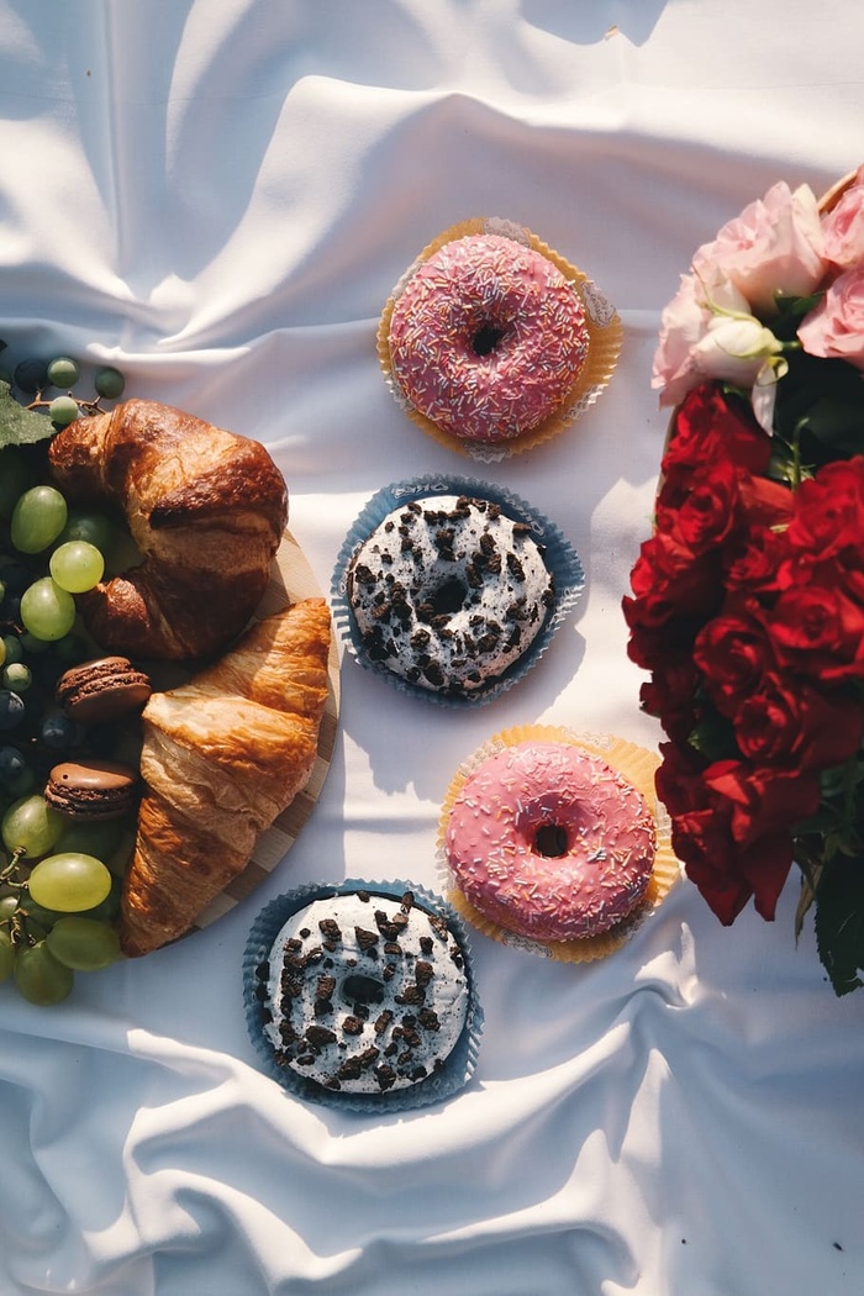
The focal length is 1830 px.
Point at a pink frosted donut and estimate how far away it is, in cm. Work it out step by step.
Position in the image: (551, 843)
Opposite edges: (457, 799), (647, 884)
Apparent size = sqrt((647 - 457)**2 + (884 - 799)**2) = 208 px
True size ~ 8.1 cm
Distance from the camera = focal length * true size / apparent size = 1830 * 8.1 / 208 = 71.3 cm
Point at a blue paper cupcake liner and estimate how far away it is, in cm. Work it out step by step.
Position in the image: (512, 510)
Opposite edges: (333, 572), (581, 585)
Apparent size = sqrt((581 - 333)**2 + (585 - 572)**2) = 248 px
True size ~ 10.2 cm
Distance from the camera = focal length * true size / apparent size = 1830 * 10.2 / 248 = 75.3 cm
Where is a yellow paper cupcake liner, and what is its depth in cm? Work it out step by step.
Position in the image: (584, 380)
Opposite edges: (383, 320), (616, 364)
Apparent size = sqrt((616 - 383)**2 + (364 - 320)**2) = 237 px
True size ~ 9.7 cm
Distance from the camera = focal length * true size / apparent size = 1830 * 9.7 / 237 = 74.9 cm
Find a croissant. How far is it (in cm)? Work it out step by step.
Position in the image: (224, 770)
Opposite edges: (127, 954), (311, 599)
Apparent size = sqrt((311 - 127)**2 + (954 - 599)**2) = 400 px
True size ~ 15.5 cm
Distance from the camera = focal length * true size / apparent size = 1830 * 15.5 / 400 = 70.9 cm
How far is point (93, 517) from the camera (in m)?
0.729
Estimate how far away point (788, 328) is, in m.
0.585
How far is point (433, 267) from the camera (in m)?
0.739
